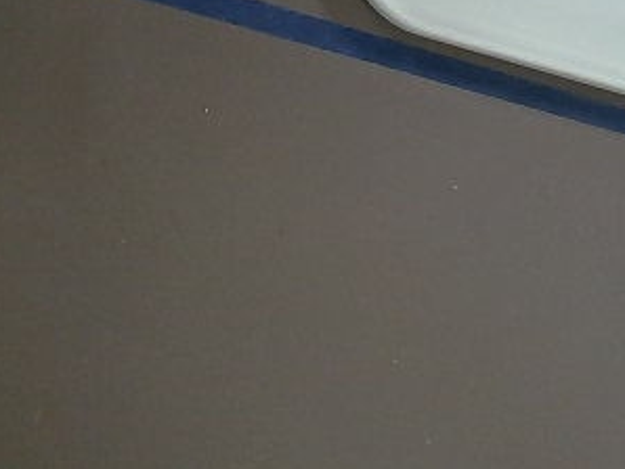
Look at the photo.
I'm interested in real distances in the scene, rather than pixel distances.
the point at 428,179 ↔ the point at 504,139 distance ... 3.3 cm
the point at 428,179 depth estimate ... 33.8 cm
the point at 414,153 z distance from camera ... 33.6 cm
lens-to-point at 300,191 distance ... 32.6 cm
